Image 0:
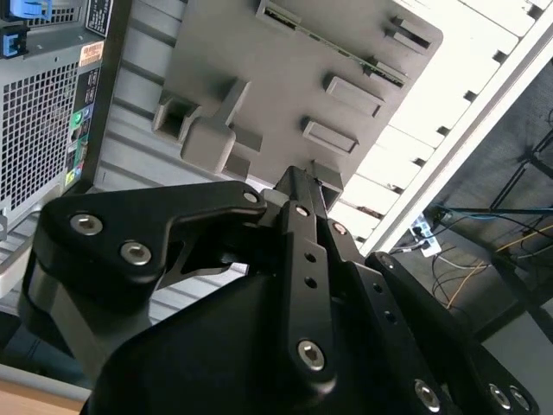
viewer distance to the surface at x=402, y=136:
14 inches
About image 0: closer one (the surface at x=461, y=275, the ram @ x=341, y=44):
the ram @ x=341, y=44
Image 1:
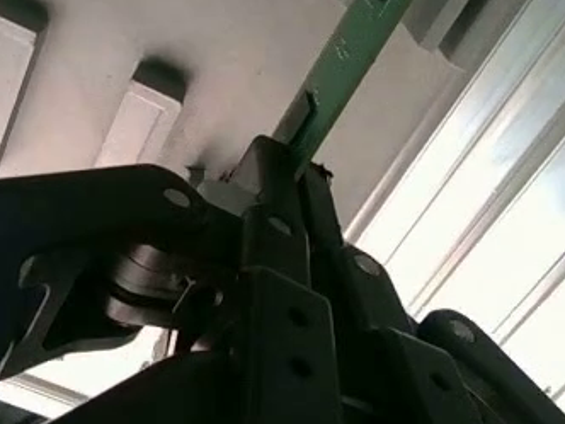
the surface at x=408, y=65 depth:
8 inches
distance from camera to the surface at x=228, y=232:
5 inches
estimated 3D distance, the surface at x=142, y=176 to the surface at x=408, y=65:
5 inches
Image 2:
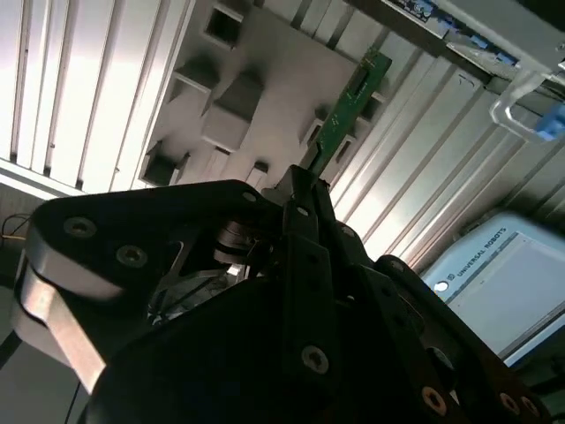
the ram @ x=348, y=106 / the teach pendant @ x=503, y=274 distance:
16 inches
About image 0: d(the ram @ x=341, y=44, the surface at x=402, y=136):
5 inches
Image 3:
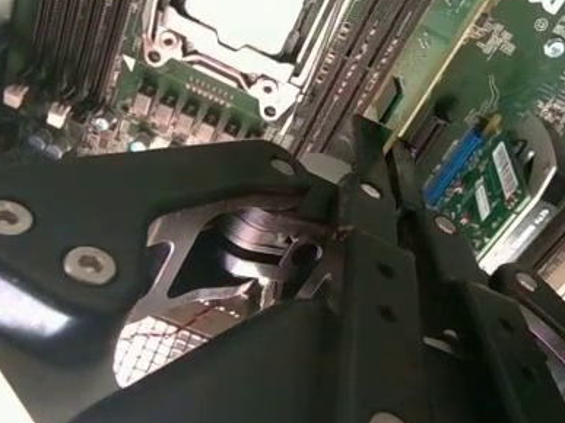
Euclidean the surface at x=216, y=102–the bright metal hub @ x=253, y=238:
6 inches
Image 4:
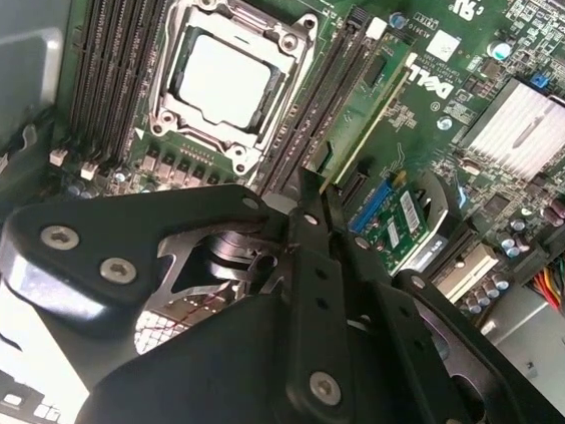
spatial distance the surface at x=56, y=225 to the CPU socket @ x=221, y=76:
6 inches
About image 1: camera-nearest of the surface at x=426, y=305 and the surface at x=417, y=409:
the surface at x=417, y=409
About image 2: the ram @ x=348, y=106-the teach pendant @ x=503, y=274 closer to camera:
the ram
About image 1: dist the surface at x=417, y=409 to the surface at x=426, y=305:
7 inches
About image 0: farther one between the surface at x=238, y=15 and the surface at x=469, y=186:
the surface at x=469, y=186
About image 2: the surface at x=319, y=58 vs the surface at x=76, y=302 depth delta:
11 inches
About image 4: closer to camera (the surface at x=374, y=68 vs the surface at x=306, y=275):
the surface at x=306, y=275
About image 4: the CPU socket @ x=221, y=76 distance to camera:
9 inches
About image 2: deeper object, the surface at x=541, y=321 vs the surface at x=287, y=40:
the surface at x=541, y=321
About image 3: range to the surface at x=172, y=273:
4 inches
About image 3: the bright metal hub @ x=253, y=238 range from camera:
4 inches
